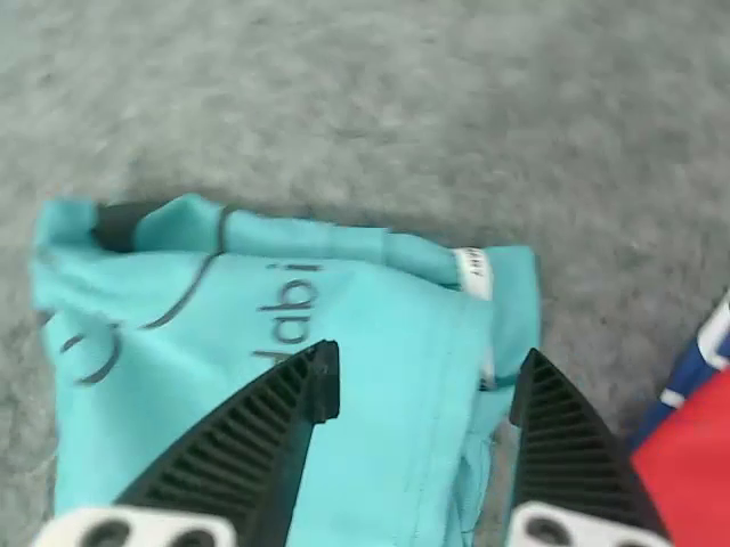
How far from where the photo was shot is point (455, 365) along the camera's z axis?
0.608ft

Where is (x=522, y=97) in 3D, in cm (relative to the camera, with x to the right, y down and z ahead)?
(5.9, -6.4, 19.1)

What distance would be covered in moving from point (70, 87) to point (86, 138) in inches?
0.77

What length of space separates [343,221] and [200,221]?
0.183 feet

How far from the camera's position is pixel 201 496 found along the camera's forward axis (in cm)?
8.2

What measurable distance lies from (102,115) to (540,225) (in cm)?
17.3

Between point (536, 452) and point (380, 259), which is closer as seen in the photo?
point (536, 452)

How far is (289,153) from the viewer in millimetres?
198

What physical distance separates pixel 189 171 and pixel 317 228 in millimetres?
54

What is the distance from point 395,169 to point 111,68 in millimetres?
113

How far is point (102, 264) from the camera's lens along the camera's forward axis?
0.190 meters

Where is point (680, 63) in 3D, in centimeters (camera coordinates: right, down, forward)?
(11.5, -7.5, 18.7)

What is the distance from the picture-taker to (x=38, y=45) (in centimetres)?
19.5

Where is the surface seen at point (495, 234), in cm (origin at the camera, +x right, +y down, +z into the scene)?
(5.2, -1.4, 20.0)

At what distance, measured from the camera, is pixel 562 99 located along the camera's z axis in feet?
0.626

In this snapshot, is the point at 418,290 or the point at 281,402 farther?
the point at 418,290

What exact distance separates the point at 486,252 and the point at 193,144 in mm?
119

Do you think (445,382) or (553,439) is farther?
(445,382)

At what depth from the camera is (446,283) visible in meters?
0.197

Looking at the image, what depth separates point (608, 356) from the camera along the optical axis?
20.7cm

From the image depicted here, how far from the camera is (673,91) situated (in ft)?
0.620
